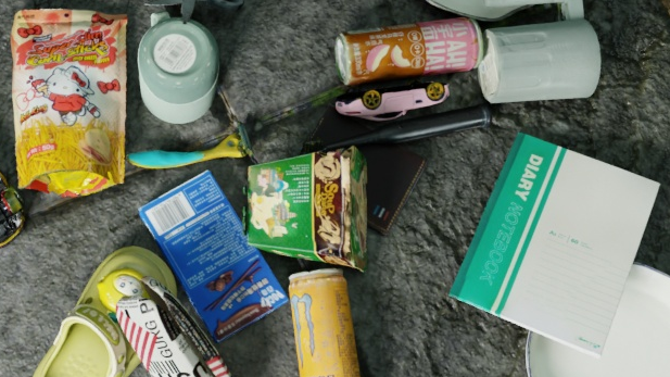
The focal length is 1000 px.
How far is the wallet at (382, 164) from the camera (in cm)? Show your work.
Edge pixels: (312, 135), (408, 194)
True size ≈ 11.8 cm
Size in the image = √((408 − 312)² + (194 − 135)²) = 113 px
Distance from the camera = focal length × true size / size in the image = 1000 × 11.8 / 113 = 104.4 cm
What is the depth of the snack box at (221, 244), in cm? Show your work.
Edge pixels: (172, 188), (253, 322)
True size ≈ 15.8 cm
Size in the image = √((253 − 172)² + (322 − 188)²) = 157 px
Distance from the camera = focal length × true size / size in the image = 1000 × 15.8 / 157 = 100.6 cm
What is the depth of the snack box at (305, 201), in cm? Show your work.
Edge pixels: (353, 146), (354, 269)
True size ≈ 12.1 cm
Size in the image = √((354 − 353)² + (269 − 146)²) = 123 px
Distance from the camera = focal length × true size / size in the image = 1000 × 12.1 / 123 = 98.4 cm
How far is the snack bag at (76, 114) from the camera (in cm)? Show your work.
Edge pixels: (69, 9), (69, 197)
True size ≈ 19.7 cm
Size in the image = 197 − 9 = 188 px
Distance from the camera = focal length × true size / size in the image = 1000 × 19.7 / 188 = 104.8 cm
